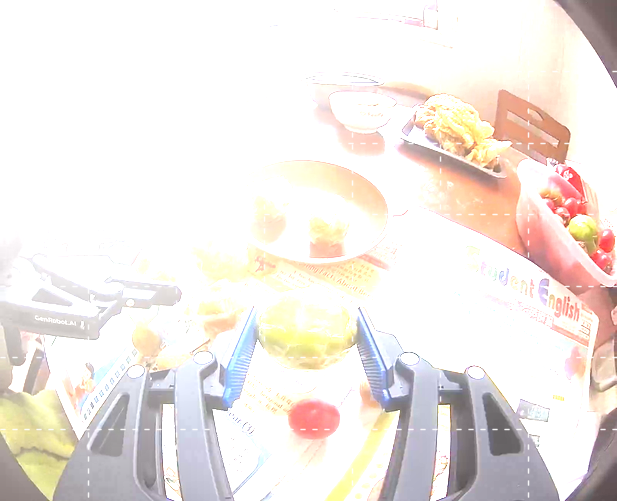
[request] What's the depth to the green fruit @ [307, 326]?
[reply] Roughly 9.8 cm.
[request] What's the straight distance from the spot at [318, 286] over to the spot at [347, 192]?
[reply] Roughly 14.8 cm.
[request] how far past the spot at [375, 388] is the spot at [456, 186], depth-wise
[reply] Roughly 18.7 cm.
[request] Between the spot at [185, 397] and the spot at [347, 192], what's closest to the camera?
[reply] The spot at [185, 397].
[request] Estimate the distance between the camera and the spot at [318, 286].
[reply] Roughly 11.7 cm.
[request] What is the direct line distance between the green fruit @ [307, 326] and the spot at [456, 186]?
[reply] Roughly 28.9 cm.
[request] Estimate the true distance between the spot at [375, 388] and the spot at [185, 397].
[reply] Roughly 6.6 cm.
